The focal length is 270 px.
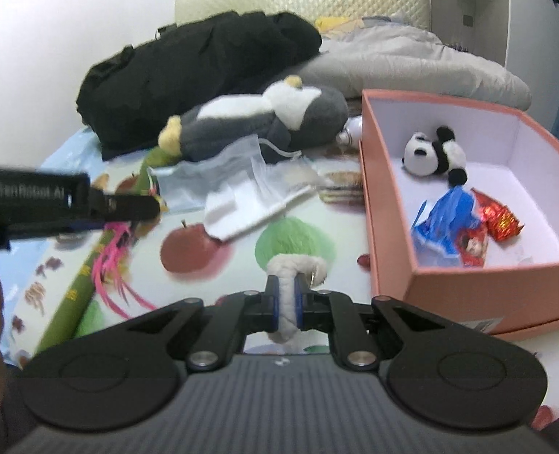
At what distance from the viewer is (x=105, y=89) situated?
1.643 ft

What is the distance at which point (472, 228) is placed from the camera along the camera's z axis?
265 mm

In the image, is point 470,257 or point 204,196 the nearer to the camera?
point 470,257

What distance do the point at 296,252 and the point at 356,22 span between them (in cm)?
135.7

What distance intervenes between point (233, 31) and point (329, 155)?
0.379 m

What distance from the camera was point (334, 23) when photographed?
3.886 feet

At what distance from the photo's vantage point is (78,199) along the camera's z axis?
0.096 m

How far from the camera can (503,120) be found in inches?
12.50

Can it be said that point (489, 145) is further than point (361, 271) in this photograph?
Yes

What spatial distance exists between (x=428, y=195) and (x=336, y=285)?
20.4 cm

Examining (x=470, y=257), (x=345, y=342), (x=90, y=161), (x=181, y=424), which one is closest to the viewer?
(x=181, y=424)

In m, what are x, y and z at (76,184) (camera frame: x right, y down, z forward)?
(-0.091, -0.018, 0.095)

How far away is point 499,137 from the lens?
13.35 inches

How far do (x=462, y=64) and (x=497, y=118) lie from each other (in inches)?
15.31

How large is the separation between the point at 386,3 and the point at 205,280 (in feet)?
6.501

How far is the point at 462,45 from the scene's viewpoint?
1.315m

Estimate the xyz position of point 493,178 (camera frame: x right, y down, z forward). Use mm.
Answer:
(368, -80, 350)

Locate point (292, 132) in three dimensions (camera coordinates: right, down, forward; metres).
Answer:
(0.020, -0.152, 0.413)

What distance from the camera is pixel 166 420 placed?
0.122 ft

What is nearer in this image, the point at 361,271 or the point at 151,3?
the point at 361,271

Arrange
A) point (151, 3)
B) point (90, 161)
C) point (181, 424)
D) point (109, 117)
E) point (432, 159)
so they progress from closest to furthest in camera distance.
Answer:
point (181, 424) → point (432, 159) → point (109, 117) → point (90, 161) → point (151, 3)

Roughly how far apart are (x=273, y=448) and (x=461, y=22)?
233.9 centimetres

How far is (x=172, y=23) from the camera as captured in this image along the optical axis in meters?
1.522
